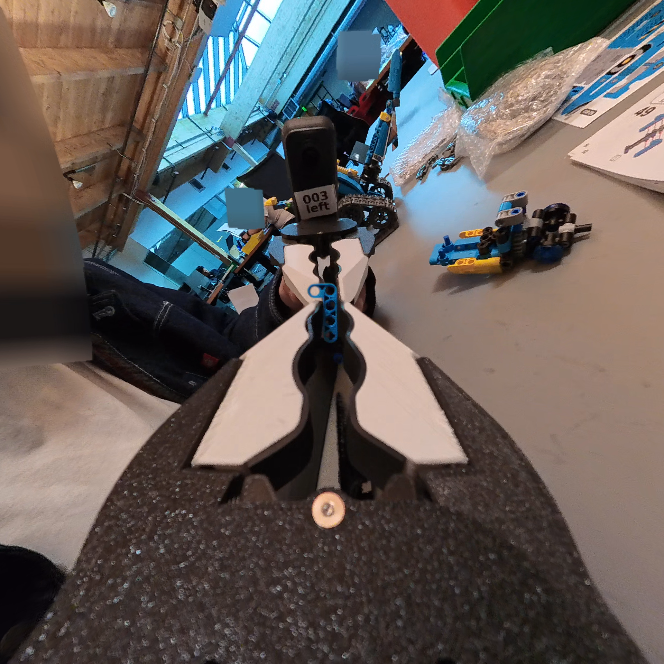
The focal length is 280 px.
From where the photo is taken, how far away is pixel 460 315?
0.728ft

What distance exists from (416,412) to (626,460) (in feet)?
0.340

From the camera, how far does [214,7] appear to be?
10.778 ft

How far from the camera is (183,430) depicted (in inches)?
2.79

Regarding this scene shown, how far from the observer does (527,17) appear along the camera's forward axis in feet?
0.998

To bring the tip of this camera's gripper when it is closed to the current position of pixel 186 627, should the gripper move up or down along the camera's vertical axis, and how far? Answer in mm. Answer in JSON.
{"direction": "down", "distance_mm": 56}

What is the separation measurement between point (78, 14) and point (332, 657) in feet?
16.524

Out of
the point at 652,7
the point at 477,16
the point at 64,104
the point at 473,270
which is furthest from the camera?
the point at 64,104

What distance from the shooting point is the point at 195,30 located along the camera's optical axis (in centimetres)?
361.4

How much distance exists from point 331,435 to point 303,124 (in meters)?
0.262

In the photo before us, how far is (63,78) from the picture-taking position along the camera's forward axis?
283.5 cm

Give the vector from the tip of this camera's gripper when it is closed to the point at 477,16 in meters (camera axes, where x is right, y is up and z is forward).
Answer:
(0.229, 0.480, 0.285)

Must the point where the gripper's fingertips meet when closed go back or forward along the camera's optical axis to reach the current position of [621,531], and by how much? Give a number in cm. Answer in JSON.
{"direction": "back", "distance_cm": 5.2}

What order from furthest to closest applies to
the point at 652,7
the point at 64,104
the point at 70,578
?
the point at 64,104 > the point at 652,7 > the point at 70,578

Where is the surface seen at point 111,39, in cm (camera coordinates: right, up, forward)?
(-260.6, 345.5, 328.8)

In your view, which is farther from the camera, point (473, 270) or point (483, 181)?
point (483, 181)

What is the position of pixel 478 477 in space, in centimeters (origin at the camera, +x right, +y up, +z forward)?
(3.2, -3.2, 6.0)

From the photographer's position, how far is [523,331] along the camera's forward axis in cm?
17.4

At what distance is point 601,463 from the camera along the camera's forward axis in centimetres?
11.5

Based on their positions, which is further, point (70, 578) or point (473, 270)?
point (473, 270)

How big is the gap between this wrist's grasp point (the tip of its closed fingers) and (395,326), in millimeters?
143

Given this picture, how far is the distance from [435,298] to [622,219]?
0.411 feet

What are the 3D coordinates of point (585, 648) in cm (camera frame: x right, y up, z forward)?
(3.4, -4.2, 3.7)

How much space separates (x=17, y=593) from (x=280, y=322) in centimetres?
28.3

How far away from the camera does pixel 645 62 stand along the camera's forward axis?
0.759ft

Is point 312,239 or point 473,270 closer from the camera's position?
point 473,270

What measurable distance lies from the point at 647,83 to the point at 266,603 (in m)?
0.387
